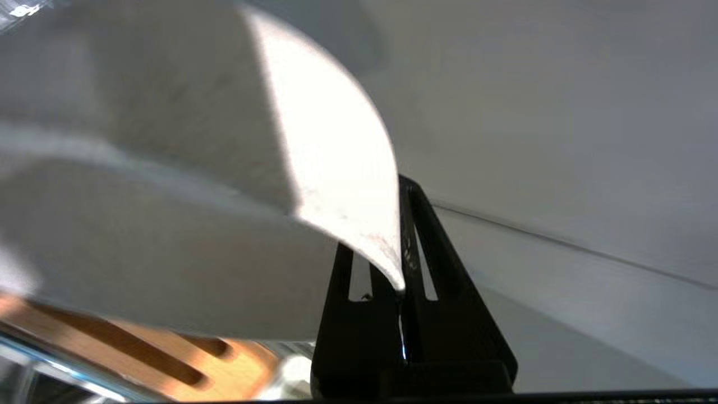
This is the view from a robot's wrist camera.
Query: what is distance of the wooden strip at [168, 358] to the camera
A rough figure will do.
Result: 18 centimeters.
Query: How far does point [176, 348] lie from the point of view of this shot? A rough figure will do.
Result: 18 centimeters.
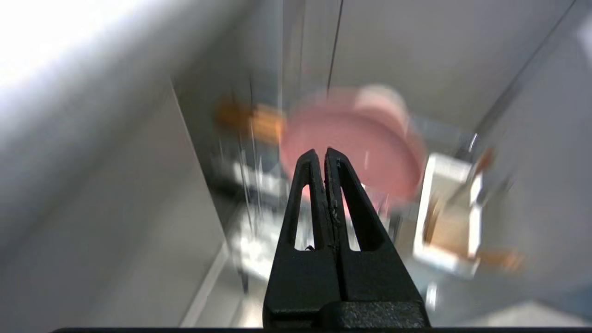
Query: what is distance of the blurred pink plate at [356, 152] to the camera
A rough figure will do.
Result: 43 centimeters.
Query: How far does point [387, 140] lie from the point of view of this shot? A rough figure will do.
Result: 40 centimeters.
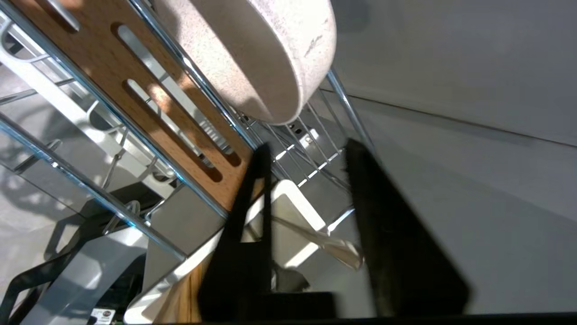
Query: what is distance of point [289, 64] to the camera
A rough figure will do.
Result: 15 centimeters.
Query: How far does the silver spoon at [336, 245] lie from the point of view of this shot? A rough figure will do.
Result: 23 centimeters.
